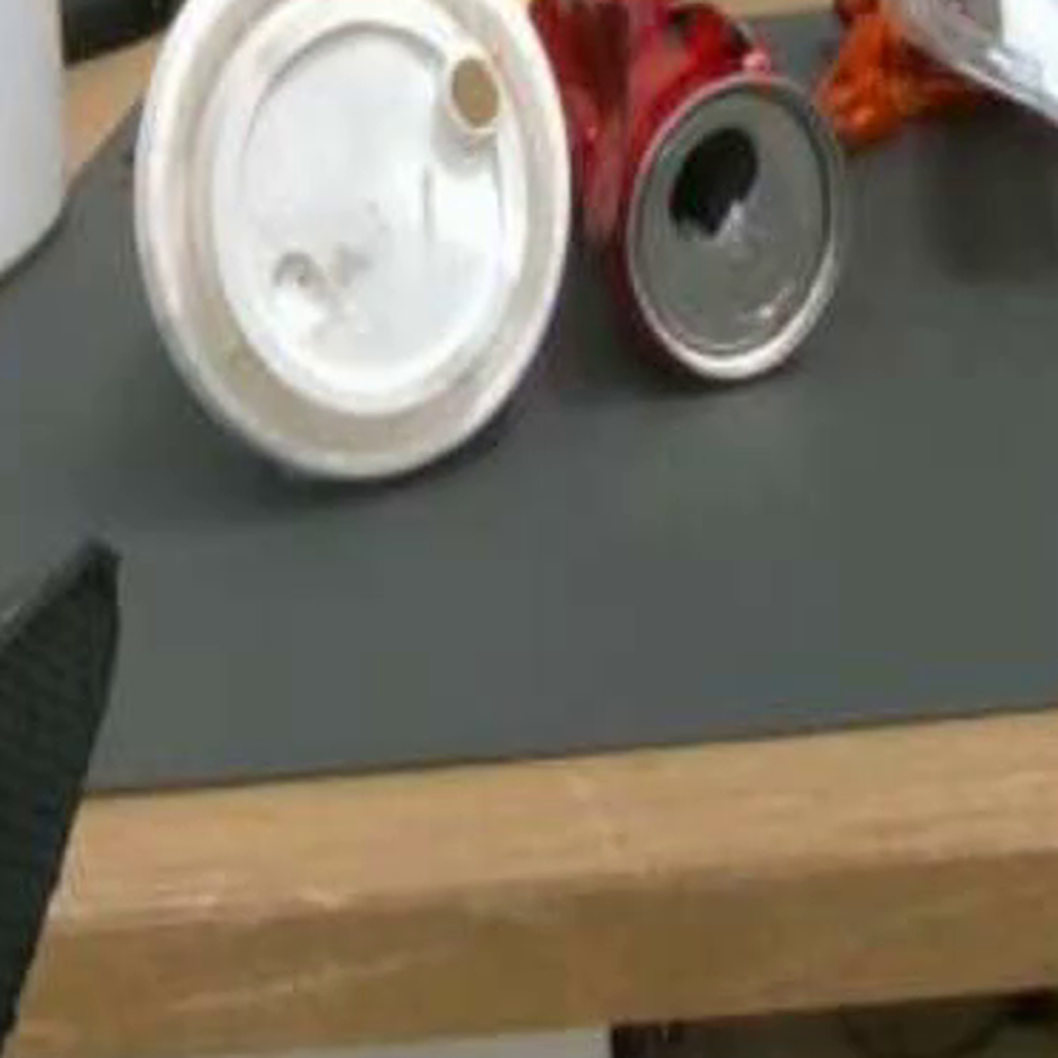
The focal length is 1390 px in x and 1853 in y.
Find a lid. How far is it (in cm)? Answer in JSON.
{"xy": [354, 126], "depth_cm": 27.4}
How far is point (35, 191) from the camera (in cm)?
42.4
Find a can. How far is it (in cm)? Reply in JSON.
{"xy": [712, 206], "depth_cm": 31.3}
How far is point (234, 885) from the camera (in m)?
0.205
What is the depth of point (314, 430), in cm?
28.1
